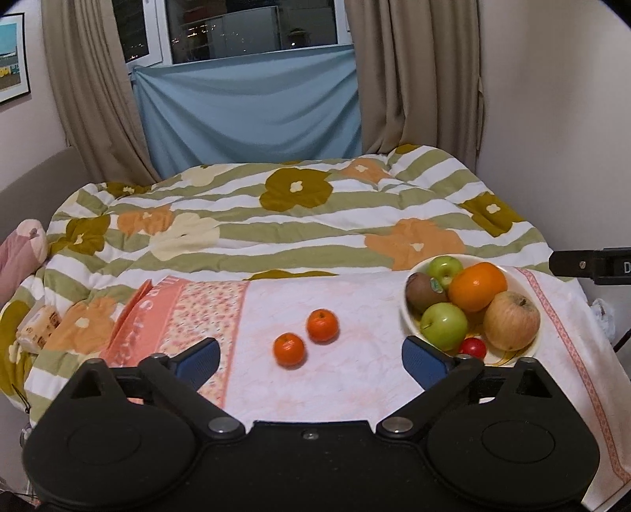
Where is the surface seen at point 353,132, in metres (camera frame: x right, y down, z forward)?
(0.231, -0.758, 1.431)

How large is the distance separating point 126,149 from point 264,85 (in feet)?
2.55

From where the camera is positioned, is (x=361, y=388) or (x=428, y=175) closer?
(x=361, y=388)

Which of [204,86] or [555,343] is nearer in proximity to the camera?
[555,343]

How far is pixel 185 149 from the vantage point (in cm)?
141.0

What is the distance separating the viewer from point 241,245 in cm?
83.8

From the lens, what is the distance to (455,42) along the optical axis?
93.7 centimetres

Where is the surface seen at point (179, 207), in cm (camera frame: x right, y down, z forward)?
(-49.3, -25.0, 101.1)

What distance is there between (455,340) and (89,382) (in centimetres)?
31.7

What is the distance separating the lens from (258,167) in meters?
1.13

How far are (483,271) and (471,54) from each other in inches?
53.62

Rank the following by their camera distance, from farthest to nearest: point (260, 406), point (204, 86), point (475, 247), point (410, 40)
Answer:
1. point (204, 86)
2. point (410, 40)
3. point (475, 247)
4. point (260, 406)

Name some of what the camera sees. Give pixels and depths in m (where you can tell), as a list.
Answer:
- kiwi [424,290]: 0.327 m
- pink cushion [20,256]
- cream bowl [410,319]: 0.317 m
- white towel [355,378]: 0.305 m
- large russet apple [512,321]: 0.261 m
- striped flowered quilt [300,221]: 0.884 m

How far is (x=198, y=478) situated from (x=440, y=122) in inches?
61.30

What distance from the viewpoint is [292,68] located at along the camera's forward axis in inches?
46.90

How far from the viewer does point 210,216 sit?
0.95 m

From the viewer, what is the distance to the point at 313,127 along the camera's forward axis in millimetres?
1400

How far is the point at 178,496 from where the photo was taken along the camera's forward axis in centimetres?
3.8
